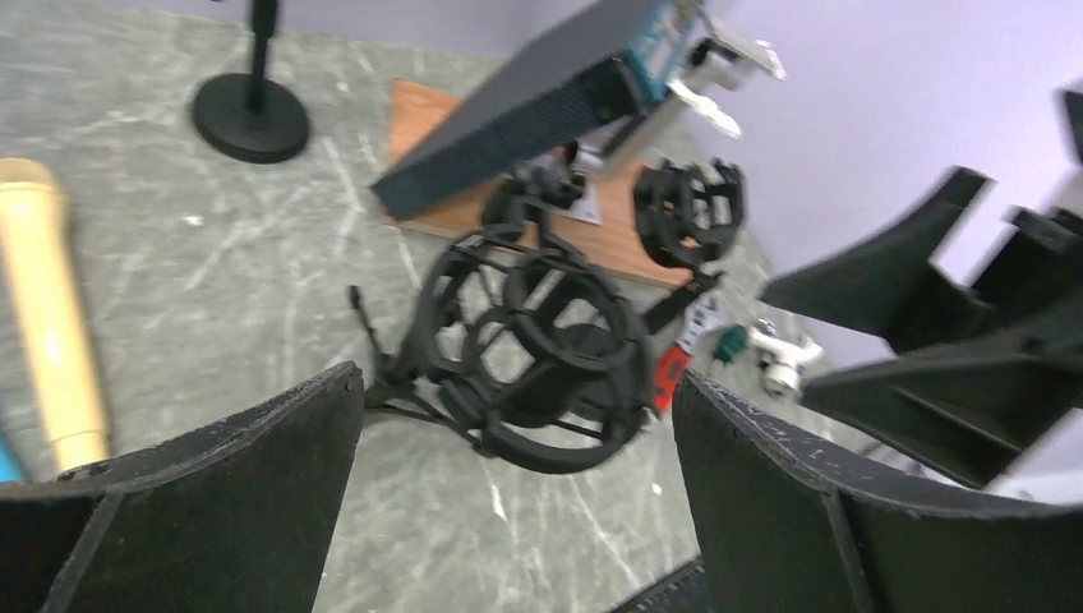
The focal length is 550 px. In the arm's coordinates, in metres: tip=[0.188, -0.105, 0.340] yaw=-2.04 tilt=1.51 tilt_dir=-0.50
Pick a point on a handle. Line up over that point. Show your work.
Handle: pixel (42, 286)
Where the gripper would land: (481, 410)
Gap right in the picture ≈ -0.222 m
Gap up in the picture ≈ 0.150 m
Picture right, in the arm's axes = (cos(yaw), sin(yaw)) = (cos(-2.04), sin(-2.04)) = (-0.452, -0.892)
Picture up, in the arm's axes = (-sin(yaw), cos(yaw)) = (0.892, -0.452)
Move = gap right × picture right + gap up × picture up = -0.222 × (-0.452, -0.892) + 0.150 × (0.892, -0.452) = (0.234, 0.130) m
Goal = tip + move = (0.188, -0.105) + (0.234, 0.130) = (0.422, 0.025) m
Distance to move = √(0.234² + 0.130²) = 0.268 m
Lined up to begin with (within 0.02 m)? 0.268 ≥ 0.02, so no
